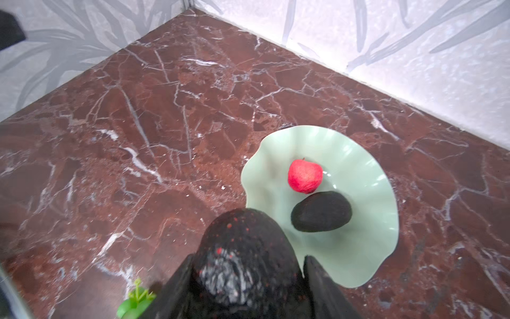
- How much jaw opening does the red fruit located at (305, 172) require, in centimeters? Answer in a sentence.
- A gripper closing on the red fruit located at (305, 172) needs an opening of about 5.3 centimeters.
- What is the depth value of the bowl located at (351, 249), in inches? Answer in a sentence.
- The camera sees the bowl located at (351, 249) at a depth of 10.0 inches.
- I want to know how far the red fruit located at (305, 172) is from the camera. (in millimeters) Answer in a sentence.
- Relative to the camera, the red fruit located at (305, 172) sits at a depth of 290 millimeters.
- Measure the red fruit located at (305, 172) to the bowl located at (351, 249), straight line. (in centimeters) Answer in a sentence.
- A straight line from the red fruit located at (305, 172) to the bowl located at (351, 249) would be 12.0 centimeters long.
